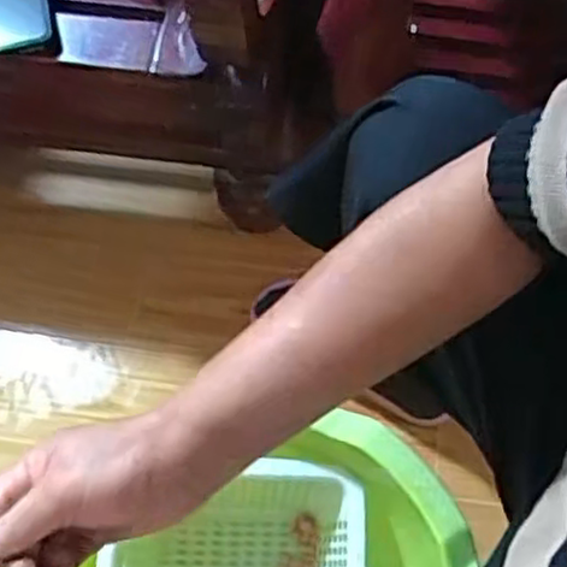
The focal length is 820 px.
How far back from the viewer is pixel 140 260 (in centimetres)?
99.8

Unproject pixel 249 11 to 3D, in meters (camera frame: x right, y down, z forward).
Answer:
(-0.027, -0.218, 0.637)

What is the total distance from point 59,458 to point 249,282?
534mm

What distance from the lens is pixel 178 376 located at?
920 mm

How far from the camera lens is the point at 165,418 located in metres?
0.434

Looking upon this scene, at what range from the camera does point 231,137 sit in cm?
81.0

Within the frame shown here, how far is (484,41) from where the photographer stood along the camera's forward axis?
920mm

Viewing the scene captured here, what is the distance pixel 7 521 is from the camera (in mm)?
436

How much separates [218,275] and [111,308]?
12.6 centimetres

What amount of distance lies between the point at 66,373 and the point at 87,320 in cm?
6.3

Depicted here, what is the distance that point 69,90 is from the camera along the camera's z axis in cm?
79.6

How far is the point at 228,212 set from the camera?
973 mm

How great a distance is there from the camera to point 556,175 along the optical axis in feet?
1.170

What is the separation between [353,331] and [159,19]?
1.490ft

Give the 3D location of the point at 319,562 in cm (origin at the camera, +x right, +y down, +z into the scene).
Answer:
(3.5, 24.9, 77.1)

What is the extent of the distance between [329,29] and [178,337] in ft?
1.261

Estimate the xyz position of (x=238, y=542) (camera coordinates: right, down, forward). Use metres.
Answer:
(-0.038, 0.235, 0.792)

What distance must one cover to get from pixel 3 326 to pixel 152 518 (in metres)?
0.560
